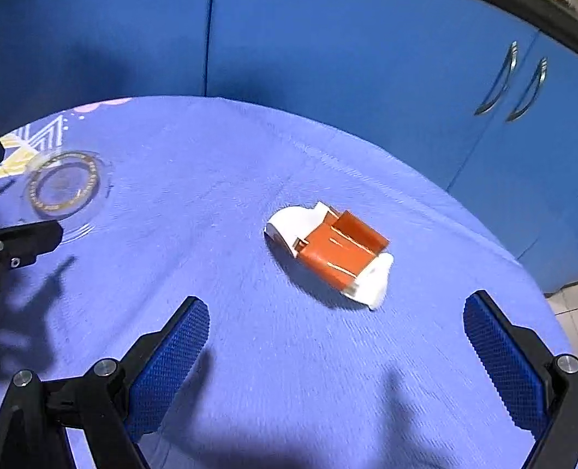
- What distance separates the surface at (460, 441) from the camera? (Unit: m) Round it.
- I'd say 0.14 m.
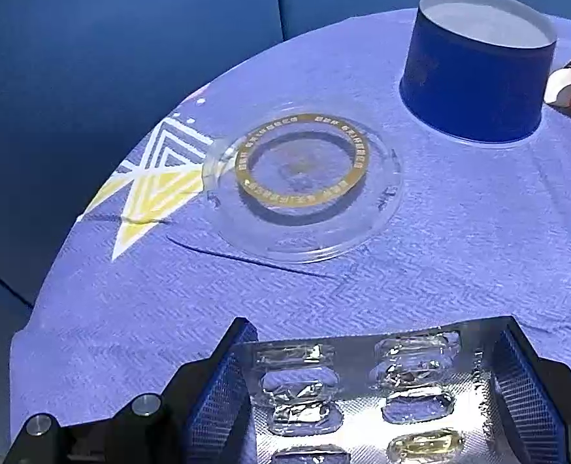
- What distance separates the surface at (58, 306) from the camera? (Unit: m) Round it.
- I'd say 0.15 m.
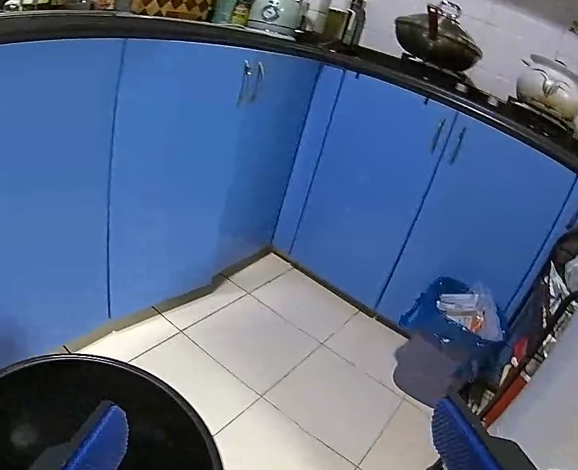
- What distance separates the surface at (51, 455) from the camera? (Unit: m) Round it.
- I'd say 0.07 m.
